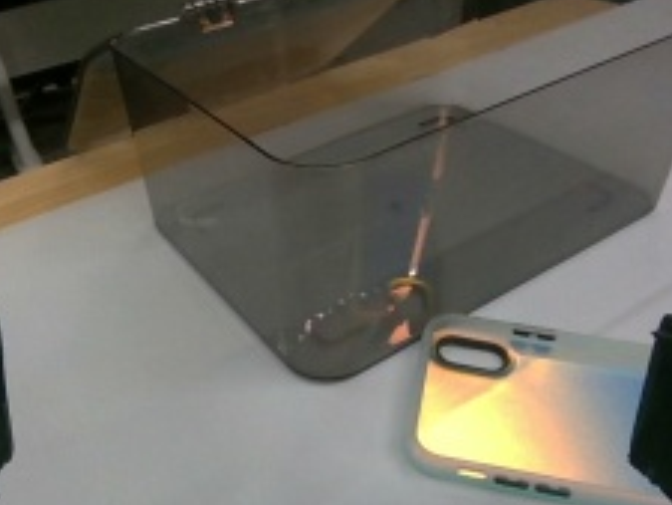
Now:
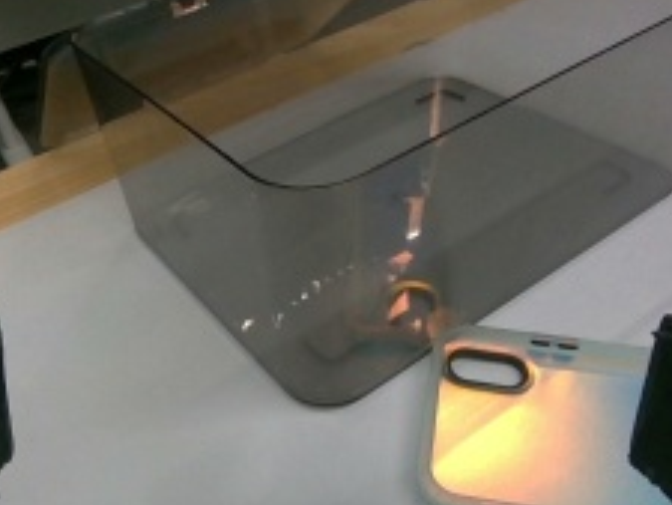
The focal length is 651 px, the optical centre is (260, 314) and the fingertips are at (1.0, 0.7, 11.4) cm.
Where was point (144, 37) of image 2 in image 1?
[176, 49]
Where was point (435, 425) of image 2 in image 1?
[422, 400]
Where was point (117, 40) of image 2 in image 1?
[152, 49]
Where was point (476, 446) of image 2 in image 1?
[459, 419]
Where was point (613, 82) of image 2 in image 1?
[594, 108]
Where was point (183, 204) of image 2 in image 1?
[203, 200]
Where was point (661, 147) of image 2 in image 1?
[639, 172]
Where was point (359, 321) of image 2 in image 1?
[358, 307]
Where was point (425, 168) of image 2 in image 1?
[426, 181]
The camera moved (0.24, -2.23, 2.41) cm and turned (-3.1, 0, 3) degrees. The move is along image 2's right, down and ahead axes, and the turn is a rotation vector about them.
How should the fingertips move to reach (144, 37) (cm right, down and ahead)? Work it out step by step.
In image 1: (176, 49)
Lens distortion: small
With the camera's turn undone = (176, 49) rotated by (3.1, 0, -3) degrees = (159, 12)
Parallax in y = 12 − 37 = -25 px
Pixels from centre = 12 − 314 = -302 px
Depth = (focal length × move down − pixels from centre × move ahead) / parallax = (651 × (-2.23) − (-302) × 2.41) / (-25) = (-1451.73 − (-727.82)) / (-25) = -723.91 / (-25) = 29.0 cm
Right of the camera = (x − centre x) × depth / focal length = (144 − 260) × 29.0 / 651 = -5.2 cm
Down from the camera = (y − centre y) × depth / focal length = (37 − 314) × 29.0 / 651 = -12.3 cm
Offset = (right, down, depth) − fingertips = (-5.2, -12.3, 29.0) − (1.0, 0.7, 11.4) = (-6.2, -13.0, 17.6) cm
Would the fingertips close on that exact spot? no
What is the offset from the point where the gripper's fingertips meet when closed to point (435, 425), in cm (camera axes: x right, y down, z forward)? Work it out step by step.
In image 1: (422, 400)
Lens distortion: small
With the camera's turn undone = (422, 400) rotated by (3.1, 0, -3) degrees = (424, 356)
Parallax in y = 356 − 425 = -69 px
Pixels from centre = 356 − 314 = 42 px
Depth = (focal length × move down − pixels from centre × move ahead) / parallax = (651 × (-2.23) − 42 × 2.41) / (-69) = (-1451.73 − 101.22) / (-69) = -1552.95 / (-69) = 22.5 cm
Right of the camera = (x − centre x) × depth / focal length = (435 − 260) × 22.5 / 651 = 6.0 cm
Down from the camera = (y − centre y) × depth / focal length = (425 − 314) × 22.5 / 651 = 3.8 cm
Offset = (right, down, depth) − fingertips = (6.0, 3.8, 22.5) − (1.0, 0.7, 11.4) = (5.0, 3.1, 11.1) cm
Would the fingertips close on that exact spot? no
